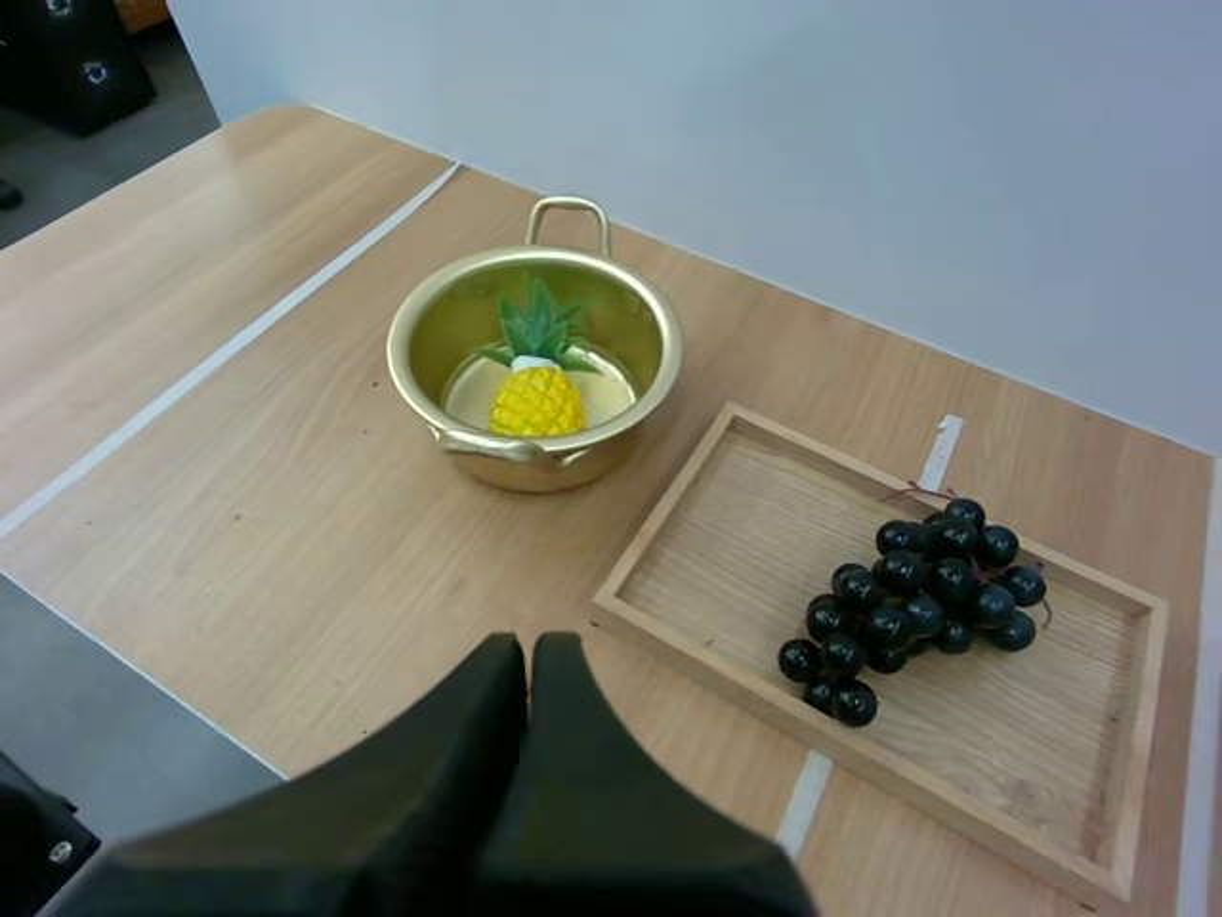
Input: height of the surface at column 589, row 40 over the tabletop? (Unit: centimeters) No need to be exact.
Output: 14 cm
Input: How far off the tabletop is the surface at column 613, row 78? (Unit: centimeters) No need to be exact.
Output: 11 cm
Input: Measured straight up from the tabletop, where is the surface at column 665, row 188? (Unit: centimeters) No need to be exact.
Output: 5 cm
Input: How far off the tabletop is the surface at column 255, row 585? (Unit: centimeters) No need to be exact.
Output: 0 cm
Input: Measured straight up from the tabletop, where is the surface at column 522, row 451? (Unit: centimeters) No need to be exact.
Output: 9 cm
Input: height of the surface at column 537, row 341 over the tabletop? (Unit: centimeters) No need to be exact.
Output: 5 cm
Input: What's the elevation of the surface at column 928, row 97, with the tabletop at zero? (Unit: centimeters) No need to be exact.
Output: 16 cm
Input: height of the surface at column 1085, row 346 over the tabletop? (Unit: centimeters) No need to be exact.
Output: 4 cm
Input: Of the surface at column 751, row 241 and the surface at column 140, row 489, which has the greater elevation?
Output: the surface at column 751, row 241
